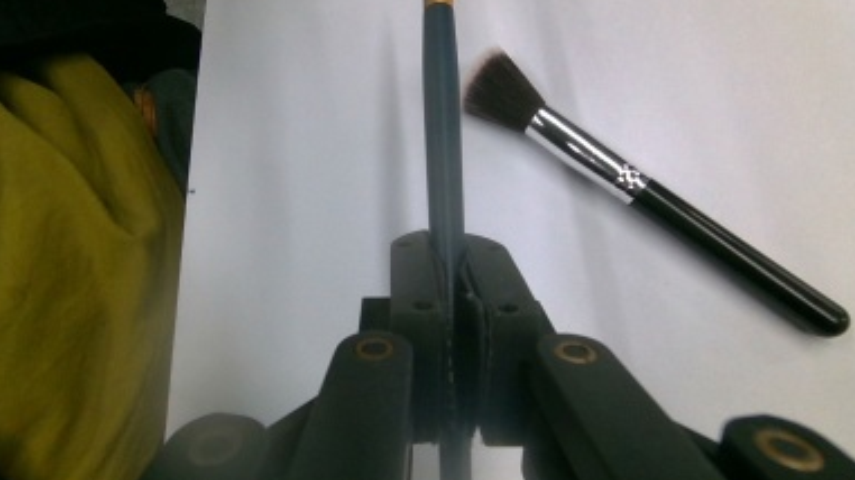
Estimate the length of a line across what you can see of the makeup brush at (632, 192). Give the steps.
Physical size ≈ 14.3 cm
Edges: (477, 76), (823, 336)
Size in the image = sqrt((823 - 477)^2 + (336 - 76)^2) = 433 px
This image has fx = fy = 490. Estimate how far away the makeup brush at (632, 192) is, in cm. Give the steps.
Depth = focal length * physical size / size in the image = 490 * 14.3 / 433 = 16.2 cm
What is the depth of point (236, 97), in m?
0.207
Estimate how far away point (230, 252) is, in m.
0.189
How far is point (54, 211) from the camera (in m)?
0.253
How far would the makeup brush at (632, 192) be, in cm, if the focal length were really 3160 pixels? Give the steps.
Depth = focal length * physical size / size in the image = 3160 * 14.3 / 433 = 104.4 cm
